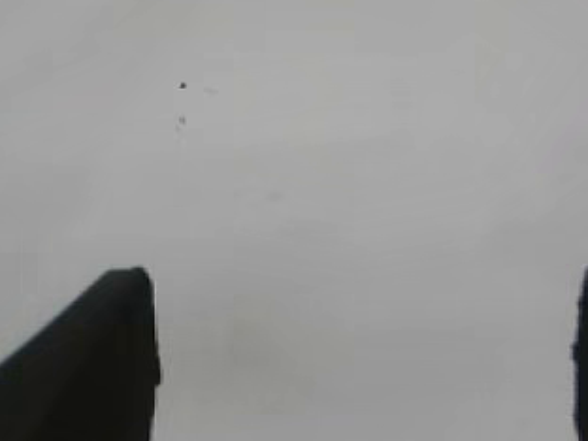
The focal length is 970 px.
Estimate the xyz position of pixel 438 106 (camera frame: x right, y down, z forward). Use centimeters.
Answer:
(6.2, -4.9, 41.1)

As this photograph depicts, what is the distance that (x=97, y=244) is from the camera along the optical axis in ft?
1.323

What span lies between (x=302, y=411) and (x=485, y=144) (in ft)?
0.432

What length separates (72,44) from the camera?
46.1cm

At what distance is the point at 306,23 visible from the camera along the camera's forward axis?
0.446 meters

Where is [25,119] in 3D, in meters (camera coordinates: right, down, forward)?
(-0.119, -0.045, 0.442)

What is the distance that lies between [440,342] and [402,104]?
0.109 metres

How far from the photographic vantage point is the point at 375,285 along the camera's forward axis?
0.374m

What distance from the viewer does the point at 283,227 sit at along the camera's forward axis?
394 mm

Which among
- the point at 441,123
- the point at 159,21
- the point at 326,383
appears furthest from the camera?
the point at 159,21

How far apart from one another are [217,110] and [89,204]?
0.067 m

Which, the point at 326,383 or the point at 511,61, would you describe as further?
the point at 511,61

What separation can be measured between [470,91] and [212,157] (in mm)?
114

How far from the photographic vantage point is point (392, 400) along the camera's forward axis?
351 millimetres

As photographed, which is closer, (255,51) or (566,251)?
(566,251)

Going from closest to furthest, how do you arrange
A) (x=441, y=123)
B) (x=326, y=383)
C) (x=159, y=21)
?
(x=326, y=383), (x=441, y=123), (x=159, y=21)

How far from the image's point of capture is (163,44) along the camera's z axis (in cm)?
45.3

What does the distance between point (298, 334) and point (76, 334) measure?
26.9 cm

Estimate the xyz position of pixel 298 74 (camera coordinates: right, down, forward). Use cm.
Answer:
(0.2, -6.5, 43.2)

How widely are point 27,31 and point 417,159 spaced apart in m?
0.202

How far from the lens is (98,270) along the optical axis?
39.7 cm

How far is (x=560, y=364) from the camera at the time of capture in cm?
34.7

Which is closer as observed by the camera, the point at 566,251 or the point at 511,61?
the point at 566,251
